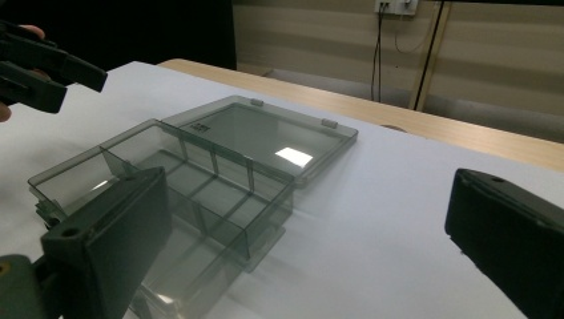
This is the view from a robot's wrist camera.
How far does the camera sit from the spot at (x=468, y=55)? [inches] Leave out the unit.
48.6
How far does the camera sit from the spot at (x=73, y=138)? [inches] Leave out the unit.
15.0
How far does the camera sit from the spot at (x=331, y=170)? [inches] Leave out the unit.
12.0
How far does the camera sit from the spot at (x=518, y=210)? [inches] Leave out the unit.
2.5
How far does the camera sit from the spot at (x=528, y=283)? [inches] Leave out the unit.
2.5
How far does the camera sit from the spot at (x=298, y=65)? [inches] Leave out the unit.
62.7
